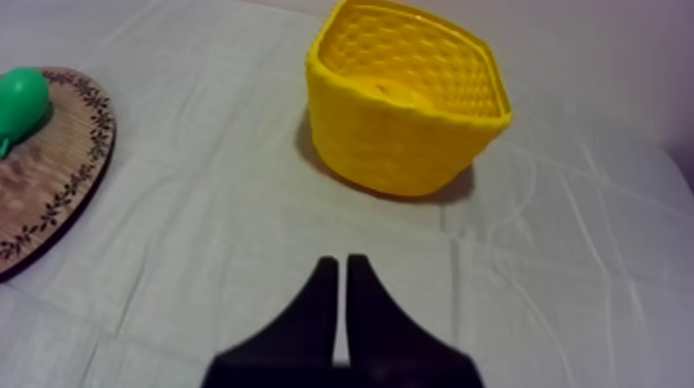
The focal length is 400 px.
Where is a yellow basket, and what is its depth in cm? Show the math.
Pixel: (403, 144)
Opposite edges: (307, 55), (487, 145)
Span in pixels = √((487 − 307)² + (145 − 55)²) = 201 px
True span ≈ 15.9 cm
Distance from the camera = focal length × true span ÷ span in pixels = 400 × 15.9 ÷ 201 = 31.6 cm
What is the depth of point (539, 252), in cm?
36.4
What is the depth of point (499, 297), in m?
0.32
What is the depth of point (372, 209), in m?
0.35
